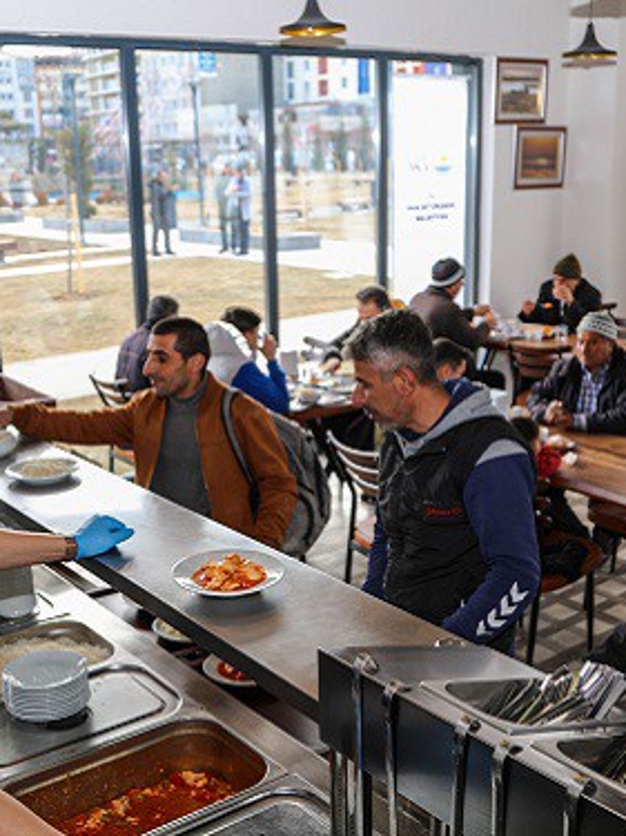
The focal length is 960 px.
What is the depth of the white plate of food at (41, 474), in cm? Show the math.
Edge pixels: (5, 472), (75, 472)
True size ≈ 24.1 cm
Apparent size = 75 - 5 = 70 px
Depth = focal length × true size / apparent size = 960 × 24.1 / 70 = 330.5 cm
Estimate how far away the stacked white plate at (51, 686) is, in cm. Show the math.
Edge pixels: (1, 686), (90, 686)
True size ≈ 23.6 cm
Apparent size = 90 - 1 = 89 px
Depth = focal length × true size / apparent size = 960 × 23.6 / 89 = 254.6 cm
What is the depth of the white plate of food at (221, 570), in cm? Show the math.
Edge pixels: (172, 573), (284, 573)
True size ≈ 28.6 cm
Apparent size = 284 - 172 = 112 px
Depth = focal length × true size / apparent size = 960 × 28.6 / 112 = 245.1 cm
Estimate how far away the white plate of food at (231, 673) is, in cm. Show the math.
Edge pixels: (203, 659), (255, 687)
True size ≈ 17.3 cm
Apparent size = √((255 - 203)² + (687 - 659)²) = 59 px
Depth = focal length × true size / apparent size = 960 × 17.3 / 59 = 281.5 cm
